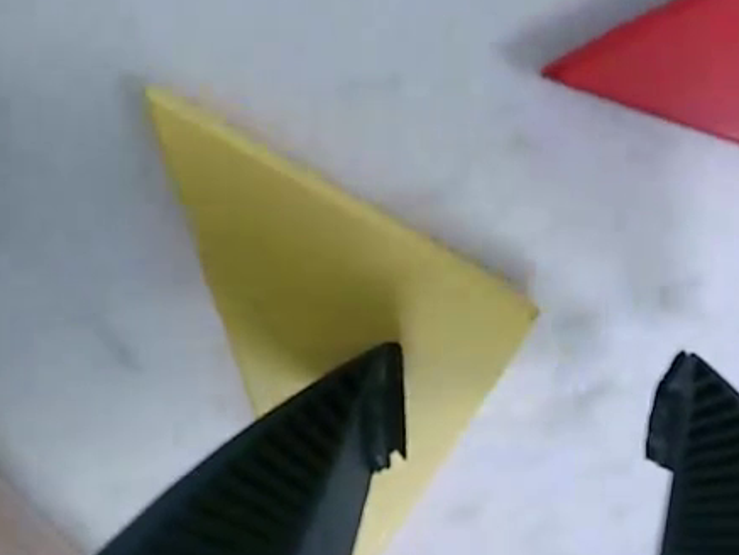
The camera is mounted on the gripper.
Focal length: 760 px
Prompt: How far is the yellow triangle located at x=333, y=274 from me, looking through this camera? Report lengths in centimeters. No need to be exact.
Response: 12 cm

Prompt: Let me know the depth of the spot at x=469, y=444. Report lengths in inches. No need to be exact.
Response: 5 in

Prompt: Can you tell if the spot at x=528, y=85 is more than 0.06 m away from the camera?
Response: yes

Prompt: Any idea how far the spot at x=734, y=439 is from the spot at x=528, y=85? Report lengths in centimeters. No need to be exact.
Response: 6 cm

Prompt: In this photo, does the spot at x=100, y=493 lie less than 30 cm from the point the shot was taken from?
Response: yes

